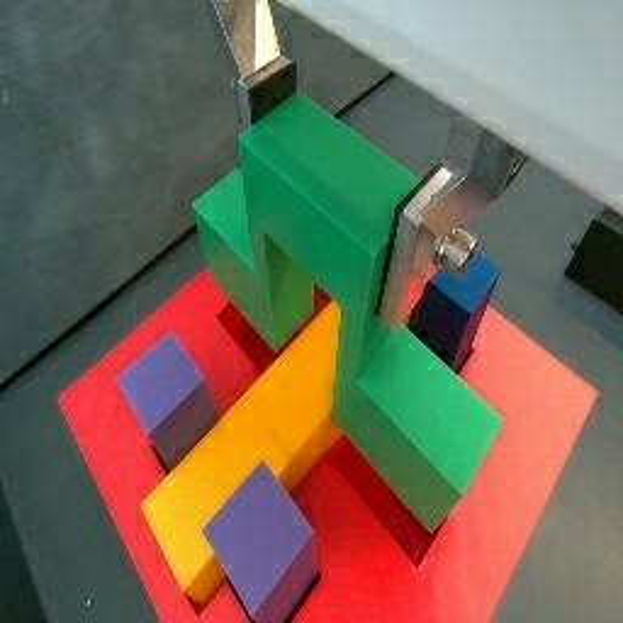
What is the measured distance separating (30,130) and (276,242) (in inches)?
10.71

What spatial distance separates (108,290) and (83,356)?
0.159ft

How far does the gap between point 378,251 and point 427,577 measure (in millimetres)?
130

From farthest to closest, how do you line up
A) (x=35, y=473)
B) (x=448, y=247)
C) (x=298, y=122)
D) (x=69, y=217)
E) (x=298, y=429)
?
(x=69, y=217) → (x=35, y=473) → (x=298, y=429) → (x=298, y=122) → (x=448, y=247)

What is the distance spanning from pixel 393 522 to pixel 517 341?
11.7 cm

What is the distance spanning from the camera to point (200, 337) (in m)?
0.250

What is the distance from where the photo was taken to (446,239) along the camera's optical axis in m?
0.110

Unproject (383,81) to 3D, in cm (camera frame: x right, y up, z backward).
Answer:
(10.3, 22.8, -49.4)

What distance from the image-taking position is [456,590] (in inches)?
6.92

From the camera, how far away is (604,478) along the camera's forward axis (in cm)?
24.8

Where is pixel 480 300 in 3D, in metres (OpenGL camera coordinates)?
(0.086, 0.005, -0.185)

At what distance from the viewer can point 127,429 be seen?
0.725 feet

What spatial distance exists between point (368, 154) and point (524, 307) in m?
0.244

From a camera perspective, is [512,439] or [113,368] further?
[113,368]

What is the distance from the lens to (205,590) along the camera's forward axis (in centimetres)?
17.6

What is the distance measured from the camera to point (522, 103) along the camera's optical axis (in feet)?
0.196

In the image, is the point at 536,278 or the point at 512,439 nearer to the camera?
the point at 512,439

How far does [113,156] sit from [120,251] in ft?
0.206

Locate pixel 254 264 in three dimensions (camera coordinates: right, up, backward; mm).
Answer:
(-24, 18, -183)

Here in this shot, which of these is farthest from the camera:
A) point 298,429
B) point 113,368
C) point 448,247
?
point 113,368

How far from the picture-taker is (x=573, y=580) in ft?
0.729

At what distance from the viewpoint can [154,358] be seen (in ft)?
0.582

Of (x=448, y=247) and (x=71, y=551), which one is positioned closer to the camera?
(x=448, y=247)
